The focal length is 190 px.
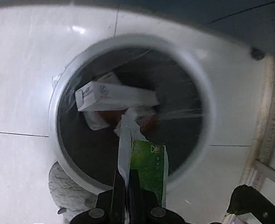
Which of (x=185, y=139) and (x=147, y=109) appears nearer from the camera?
(x=185, y=139)

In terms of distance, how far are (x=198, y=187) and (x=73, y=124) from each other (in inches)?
22.16

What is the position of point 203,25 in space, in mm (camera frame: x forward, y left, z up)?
(427, -169, 220)

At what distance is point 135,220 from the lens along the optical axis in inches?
2.99

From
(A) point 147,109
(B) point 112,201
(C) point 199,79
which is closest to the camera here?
(B) point 112,201

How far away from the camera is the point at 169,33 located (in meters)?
0.537

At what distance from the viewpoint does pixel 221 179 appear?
69.4 centimetres

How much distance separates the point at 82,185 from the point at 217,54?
22.31 inches

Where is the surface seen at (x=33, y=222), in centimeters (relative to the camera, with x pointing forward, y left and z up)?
(53.7, 38.0, -40.1)

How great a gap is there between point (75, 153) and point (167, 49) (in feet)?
0.724

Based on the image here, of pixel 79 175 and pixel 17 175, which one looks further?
pixel 17 175

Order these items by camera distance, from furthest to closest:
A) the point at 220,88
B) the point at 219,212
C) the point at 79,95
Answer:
the point at 219,212, the point at 220,88, the point at 79,95

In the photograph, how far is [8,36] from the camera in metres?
0.421

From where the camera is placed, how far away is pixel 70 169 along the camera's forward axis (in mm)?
264

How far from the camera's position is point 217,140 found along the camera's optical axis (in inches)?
25.56

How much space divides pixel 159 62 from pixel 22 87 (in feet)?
1.254

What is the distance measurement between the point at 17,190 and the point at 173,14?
68.9 cm

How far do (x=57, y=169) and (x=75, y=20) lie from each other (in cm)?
42.9

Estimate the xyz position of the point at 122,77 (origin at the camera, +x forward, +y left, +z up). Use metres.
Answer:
(0.470, 0.036, 0.087)

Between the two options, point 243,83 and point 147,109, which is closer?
point 147,109

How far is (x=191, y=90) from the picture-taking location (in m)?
0.305

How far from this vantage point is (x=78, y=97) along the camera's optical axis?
12.24 inches

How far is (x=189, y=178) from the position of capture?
2.135 ft
